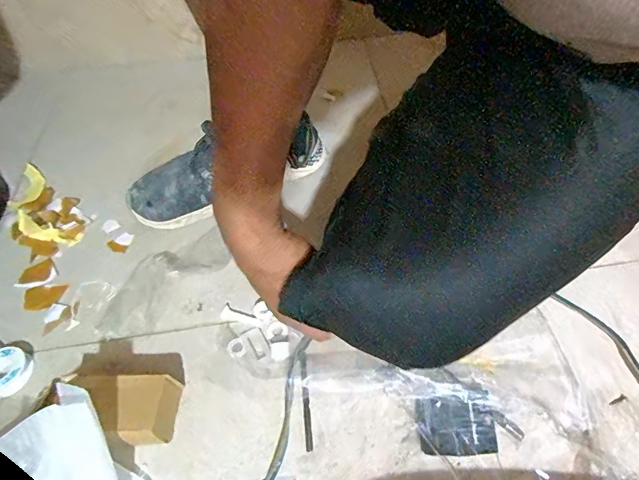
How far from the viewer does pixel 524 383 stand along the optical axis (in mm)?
415

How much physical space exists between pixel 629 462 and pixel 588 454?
3.8 cm

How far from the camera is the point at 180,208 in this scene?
574mm

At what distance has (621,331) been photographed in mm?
445

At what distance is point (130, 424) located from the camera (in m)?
0.40

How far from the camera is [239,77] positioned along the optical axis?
11.84 inches

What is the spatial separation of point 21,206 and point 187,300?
32.3 cm

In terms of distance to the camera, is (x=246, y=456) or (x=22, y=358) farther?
(x=22, y=358)

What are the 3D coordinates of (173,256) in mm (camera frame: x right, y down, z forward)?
(-194, 22, 565)

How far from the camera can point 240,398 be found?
444mm

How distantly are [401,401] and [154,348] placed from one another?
28.9 centimetres

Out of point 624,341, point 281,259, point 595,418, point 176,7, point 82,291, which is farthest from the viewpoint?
point 176,7

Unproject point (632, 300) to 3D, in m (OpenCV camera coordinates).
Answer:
(0.377, 0.072, 0.467)

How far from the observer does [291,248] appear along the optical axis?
1.131ft

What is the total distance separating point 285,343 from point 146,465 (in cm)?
17.7

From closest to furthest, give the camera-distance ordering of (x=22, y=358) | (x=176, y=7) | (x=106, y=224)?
(x=22, y=358)
(x=106, y=224)
(x=176, y=7)

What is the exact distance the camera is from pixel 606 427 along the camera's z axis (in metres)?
0.39

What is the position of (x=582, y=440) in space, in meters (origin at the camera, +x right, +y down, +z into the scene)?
(0.252, 0.192, 0.375)

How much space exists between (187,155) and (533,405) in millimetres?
532

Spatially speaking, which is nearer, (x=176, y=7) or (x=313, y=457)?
(x=313, y=457)

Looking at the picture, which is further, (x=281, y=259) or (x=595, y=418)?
(x=595, y=418)

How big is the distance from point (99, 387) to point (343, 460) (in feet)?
0.87

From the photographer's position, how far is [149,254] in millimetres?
570
